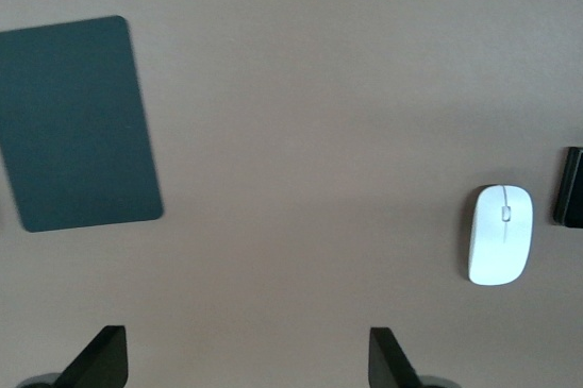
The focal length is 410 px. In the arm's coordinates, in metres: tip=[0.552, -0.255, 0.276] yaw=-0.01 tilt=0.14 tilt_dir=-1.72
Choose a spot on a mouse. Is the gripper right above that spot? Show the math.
Mouse: at (502, 215)
Going straight down, the gripper lands at: (269, 191)
Error right in the image ~ 0.237 m
Error up in the image ~ -0.023 m
Image right, in the arm's axes = (cos(yaw), sin(yaw)) = (cos(-0.01), sin(-0.01)) = (1.000, -0.010)
Image up, in the arm's axes = (-sin(yaw), cos(yaw)) = (0.010, 1.000)
Move = error right * image right + error up * image up = 0.237 * (1.000, -0.010) + (-0.023) * (0.010, 1.000) = (0.237, -0.025) m
Goal = tip + move = (0.552, -0.255) + (0.237, -0.025) = (0.789, -0.280) m
Length of the move = sqrt(0.237**2 + (-0.025)**2) = 0.238 m
Lined up (within 0.02 m)? 0.238 >= 0.02, so no
